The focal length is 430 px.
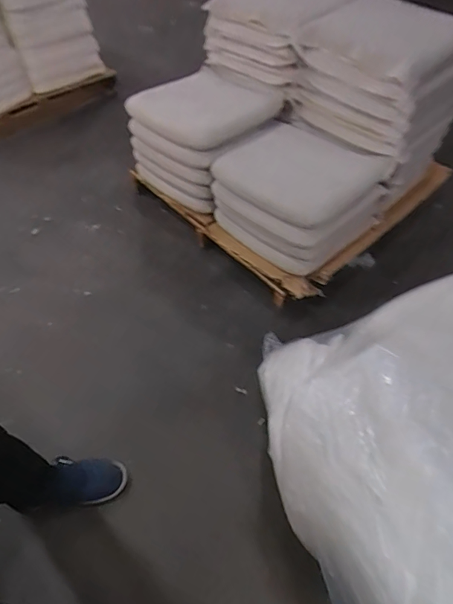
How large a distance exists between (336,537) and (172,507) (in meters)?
0.493

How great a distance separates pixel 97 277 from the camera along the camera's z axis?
165.4cm

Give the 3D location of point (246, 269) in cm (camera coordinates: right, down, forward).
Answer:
(7.2, -11.5, 152.2)

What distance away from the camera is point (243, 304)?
1551 millimetres

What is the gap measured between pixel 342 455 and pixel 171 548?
1.799ft

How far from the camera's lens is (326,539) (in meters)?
0.763

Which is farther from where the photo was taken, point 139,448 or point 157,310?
point 157,310

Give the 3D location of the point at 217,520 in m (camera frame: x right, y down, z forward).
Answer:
(-0.022, 0.540, 1.058)

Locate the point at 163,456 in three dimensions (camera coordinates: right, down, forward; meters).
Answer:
(-0.176, 0.432, 1.196)

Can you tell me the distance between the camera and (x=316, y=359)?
112.2cm

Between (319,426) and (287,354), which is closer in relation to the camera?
(319,426)

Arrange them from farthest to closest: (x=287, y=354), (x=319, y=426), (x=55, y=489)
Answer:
(x=287, y=354), (x=55, y=489), (x=319, y=426)

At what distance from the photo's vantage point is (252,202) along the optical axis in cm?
134.8

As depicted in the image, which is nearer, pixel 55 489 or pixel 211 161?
pixel 55 489

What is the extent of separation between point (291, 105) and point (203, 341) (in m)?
0.916

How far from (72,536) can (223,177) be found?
1096 mm

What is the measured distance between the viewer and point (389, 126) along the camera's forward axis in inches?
52.86

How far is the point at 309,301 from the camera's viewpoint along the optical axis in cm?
143.4

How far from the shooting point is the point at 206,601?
0.951m

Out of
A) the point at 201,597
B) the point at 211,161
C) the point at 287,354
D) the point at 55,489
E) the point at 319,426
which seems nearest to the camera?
the point at 319,426

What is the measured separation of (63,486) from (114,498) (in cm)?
13.0

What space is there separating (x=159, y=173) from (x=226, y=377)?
0.821m

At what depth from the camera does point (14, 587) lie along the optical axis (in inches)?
38.80
